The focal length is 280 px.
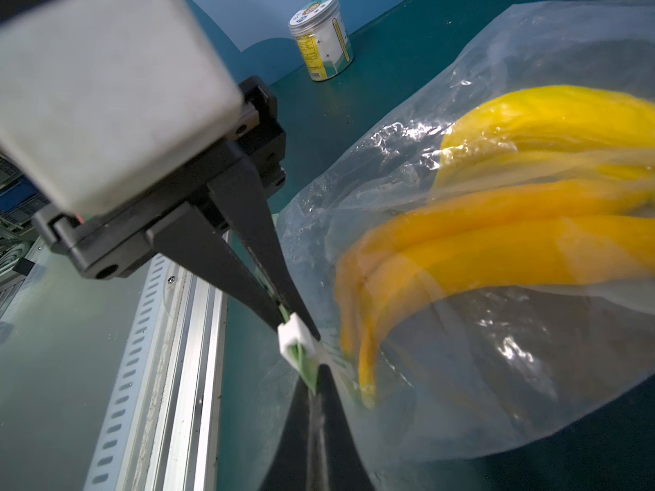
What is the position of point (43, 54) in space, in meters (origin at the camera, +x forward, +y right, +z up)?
(0.040, -0.046, 0.029)

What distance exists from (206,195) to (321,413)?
7.6cm

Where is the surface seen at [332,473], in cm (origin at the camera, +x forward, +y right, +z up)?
(5.9, 0.1, -4.4)

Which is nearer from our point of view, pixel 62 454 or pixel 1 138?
pixel 1 138

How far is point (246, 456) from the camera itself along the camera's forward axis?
0.198 meters

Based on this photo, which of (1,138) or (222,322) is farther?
(222,322)

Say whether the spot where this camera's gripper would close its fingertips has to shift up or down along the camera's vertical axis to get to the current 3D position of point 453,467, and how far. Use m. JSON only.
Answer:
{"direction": "down", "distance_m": 0.064}

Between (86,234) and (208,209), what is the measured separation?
3.9cm

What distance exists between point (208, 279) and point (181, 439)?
19.5cm

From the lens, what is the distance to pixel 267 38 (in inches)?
20.50

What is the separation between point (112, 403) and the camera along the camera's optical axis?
267 mm

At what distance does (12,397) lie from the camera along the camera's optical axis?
334 millimetres

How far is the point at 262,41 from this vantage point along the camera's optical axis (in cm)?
52.3

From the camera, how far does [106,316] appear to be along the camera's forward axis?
35.1 cm

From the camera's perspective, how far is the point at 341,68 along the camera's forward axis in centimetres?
45.1

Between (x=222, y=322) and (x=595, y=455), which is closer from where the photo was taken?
(x=595, y=455)

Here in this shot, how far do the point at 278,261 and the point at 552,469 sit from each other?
16.3 cm

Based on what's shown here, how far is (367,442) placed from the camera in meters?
0.177

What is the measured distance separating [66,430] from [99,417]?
1.77 inches

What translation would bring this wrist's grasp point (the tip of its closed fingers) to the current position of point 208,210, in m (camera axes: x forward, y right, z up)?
(0.004, -0.039, 0.059)

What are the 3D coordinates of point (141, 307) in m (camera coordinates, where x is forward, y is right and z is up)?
(0.331, -0.234, -0.072)

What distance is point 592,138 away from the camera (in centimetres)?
15.4

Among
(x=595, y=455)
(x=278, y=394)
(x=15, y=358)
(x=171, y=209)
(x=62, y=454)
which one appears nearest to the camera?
(x=171, y=209)

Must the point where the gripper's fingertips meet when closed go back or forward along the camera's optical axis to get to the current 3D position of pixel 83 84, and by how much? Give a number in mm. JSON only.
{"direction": "back", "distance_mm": 55}

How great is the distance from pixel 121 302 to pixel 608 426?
46.2cm

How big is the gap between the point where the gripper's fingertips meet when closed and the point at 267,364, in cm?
14.6

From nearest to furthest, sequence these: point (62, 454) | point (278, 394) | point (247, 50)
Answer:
point (278, 394), point (62, 454), point (247, 50)
